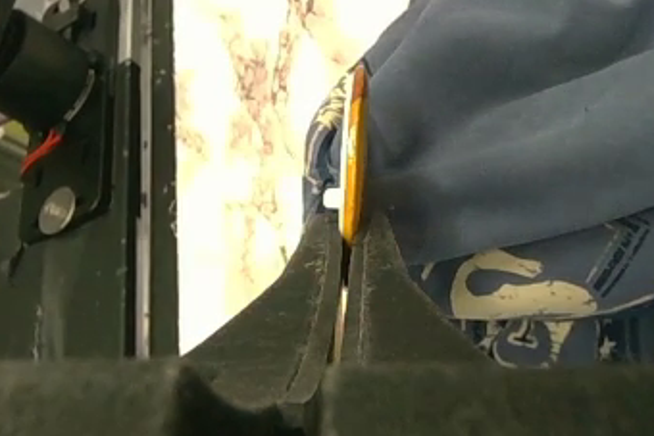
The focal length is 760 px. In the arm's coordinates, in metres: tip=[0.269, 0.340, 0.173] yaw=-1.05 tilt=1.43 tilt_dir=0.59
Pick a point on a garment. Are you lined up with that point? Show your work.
Garment: at (645, 154)
Where the gripper would land if lowered vertically: (573, 388)
Error right in the image ≈ 0.052 m
Error up in the image ≈ 0.030 m
Image right, in the arm's axes = (cos(yaw), sin(yaw)) = (cos(-1.05), sin(-1.05)) = (0.498, -0.867)
Image up, in the arm's axes = (-sin(yaw), cos(yaw)) = (0.867, 0.498)
Move = error right · image right + error up · image up = 0.052 · (0.498, -0.867) + 0.030 · (0.867, 0.498) = (0.052, -0.030) m
Target = tip + move = (0.269, 0.340) + (0.052, -0.030) = (0.321, 0.310) m
Length of the move = √(0.052² + (-0.030)²) = 0.060 m
Lined up (within 0.02 m)? 0.060 ≥ 0.02, so no
